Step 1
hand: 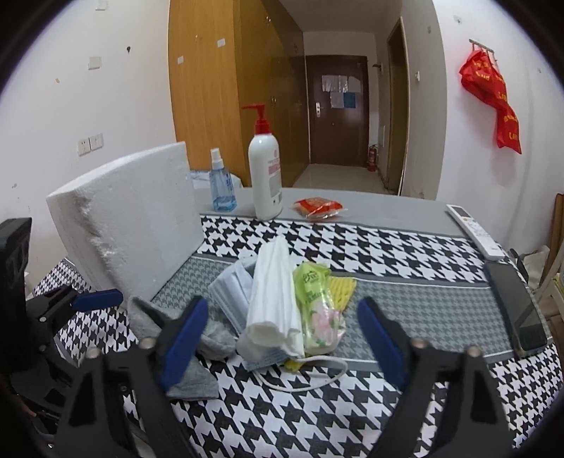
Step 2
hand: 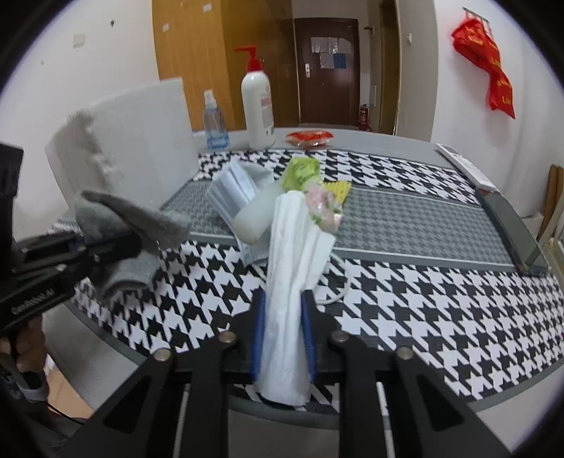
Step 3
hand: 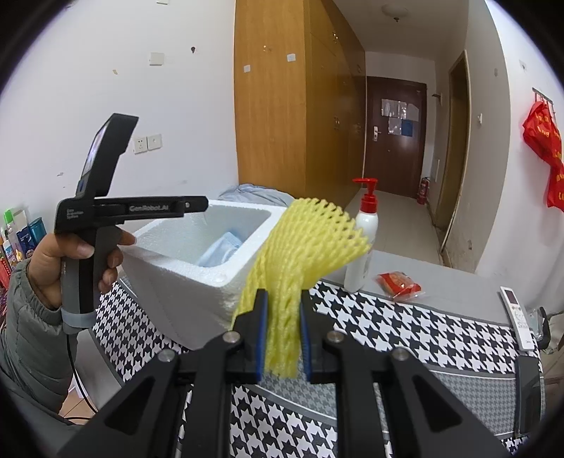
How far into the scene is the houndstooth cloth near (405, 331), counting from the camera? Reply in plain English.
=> Relative to the camera, the houndstooth cloth near (405, 331) sits at a depth of 0.283 m.
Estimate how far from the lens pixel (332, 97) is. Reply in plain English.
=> In camera coordinates, pixel (332, 97) has a depth of 1.544 m.
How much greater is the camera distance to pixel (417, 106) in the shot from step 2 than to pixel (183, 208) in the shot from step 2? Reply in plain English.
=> Seen from the camera, pixel (417, 106) in the shot from step 2 lies further off than pixel (183, 208) in the shot from step 2 by about 0.837 m.
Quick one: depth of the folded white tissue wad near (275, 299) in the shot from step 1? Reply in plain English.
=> The photo places the folded white tissue wad near (275, 299) in the shot from step 1 at a depth of 0.132 m.
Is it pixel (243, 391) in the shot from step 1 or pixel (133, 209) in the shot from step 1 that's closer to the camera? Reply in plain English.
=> Checking pixel (243, 391) in the shot from step 1 against pixel (133, 209) in the shot from step 1, the one with less depth is pixel (243, 391) in the shot from step 1.
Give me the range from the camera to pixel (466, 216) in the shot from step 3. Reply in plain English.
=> The scene depth at pixel (466, 216) in the shot from step 3 is 1.247 m.
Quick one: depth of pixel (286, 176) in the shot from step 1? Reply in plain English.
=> Pixel (286, 176) in the shot from step 1 appears at a camera distance of 2.455 m.
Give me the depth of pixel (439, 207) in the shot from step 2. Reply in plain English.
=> The scene depth at pixel (439, 207) in the shot from step 2 is 0.212 m.
